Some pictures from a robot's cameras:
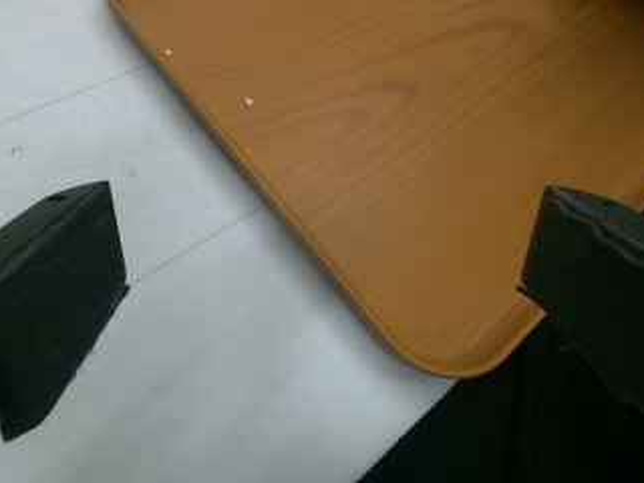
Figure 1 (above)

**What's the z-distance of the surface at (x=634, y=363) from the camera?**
Maybe 7.1 centimetres.

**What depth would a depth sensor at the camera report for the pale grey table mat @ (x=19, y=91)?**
Depth: 17.6 centimetres.

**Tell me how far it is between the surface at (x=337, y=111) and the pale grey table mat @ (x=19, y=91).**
Estimated: 14.2 centimetres.

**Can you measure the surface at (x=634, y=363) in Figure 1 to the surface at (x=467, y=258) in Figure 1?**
Straight line: 12.9 centimetres.

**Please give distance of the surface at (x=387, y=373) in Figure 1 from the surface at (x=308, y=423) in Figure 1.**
My estimate is 3.6 centimetres.

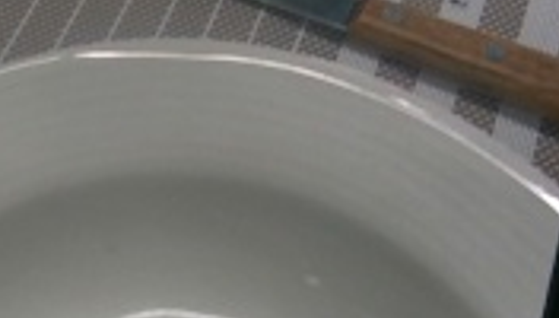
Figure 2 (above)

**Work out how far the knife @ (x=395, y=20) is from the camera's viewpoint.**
20.0 centimetres.

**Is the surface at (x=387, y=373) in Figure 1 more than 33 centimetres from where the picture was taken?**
no

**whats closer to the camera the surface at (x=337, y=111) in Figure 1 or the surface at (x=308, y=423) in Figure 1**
The surface at (x=308, y=423) in Figure 1, it seems.

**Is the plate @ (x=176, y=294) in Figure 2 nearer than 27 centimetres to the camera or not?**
yes

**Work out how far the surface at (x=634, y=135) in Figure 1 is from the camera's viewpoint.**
The surface at (x=634, y=135) in Figure 1 sits about 25.8 centimetres away.

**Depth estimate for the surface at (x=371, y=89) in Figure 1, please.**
I'd say 22.4 centimetres.

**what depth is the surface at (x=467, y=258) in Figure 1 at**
Approximately 19.8 centimetres.

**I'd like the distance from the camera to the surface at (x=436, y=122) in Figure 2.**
Estimated at 15.7 centimetres.

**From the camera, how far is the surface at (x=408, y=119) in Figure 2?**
Maybe 15.7 centimetres.

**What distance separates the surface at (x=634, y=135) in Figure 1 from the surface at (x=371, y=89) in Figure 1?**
Around 15.7 centimetres, point to point.

